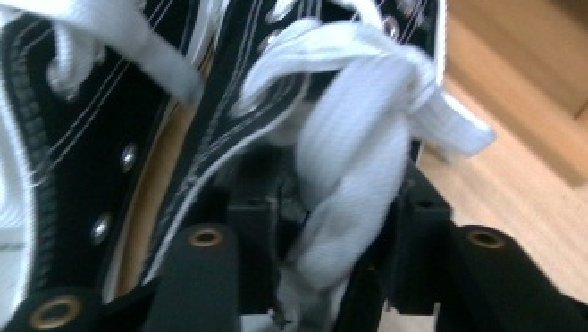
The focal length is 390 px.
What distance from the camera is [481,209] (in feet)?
0.548

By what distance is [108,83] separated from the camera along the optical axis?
9.6 centimetres

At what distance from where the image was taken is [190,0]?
0.139 metres

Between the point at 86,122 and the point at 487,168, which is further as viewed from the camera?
the point at 487,168

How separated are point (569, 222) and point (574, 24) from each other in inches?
4.28

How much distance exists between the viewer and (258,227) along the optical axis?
72 mm

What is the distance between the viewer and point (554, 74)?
7.58 inches

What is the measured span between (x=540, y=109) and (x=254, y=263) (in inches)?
6.46

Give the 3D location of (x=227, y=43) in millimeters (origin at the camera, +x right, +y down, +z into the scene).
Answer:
(-21, -39, 123)

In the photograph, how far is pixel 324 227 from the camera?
7.8 centimetres

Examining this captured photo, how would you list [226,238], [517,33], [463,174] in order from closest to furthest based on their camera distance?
[226,238] < [463,174] < [517,33]

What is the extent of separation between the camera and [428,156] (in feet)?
0.565

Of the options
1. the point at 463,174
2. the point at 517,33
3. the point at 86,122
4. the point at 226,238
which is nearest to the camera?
the point at 226,238

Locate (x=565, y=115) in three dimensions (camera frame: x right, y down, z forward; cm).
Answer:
(12.3, -2.3, 17.8)

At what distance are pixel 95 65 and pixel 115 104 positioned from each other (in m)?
0.013

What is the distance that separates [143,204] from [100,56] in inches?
2.82

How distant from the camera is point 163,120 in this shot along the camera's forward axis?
131 millimetres

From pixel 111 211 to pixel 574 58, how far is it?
223mm

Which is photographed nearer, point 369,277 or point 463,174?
point 369,277

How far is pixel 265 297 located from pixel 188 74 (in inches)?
3.11

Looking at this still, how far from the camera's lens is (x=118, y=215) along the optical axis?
0.375 feet

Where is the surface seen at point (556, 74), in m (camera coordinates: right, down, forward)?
(0.129, -0.045, 0.193)

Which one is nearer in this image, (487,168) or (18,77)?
(18,77)
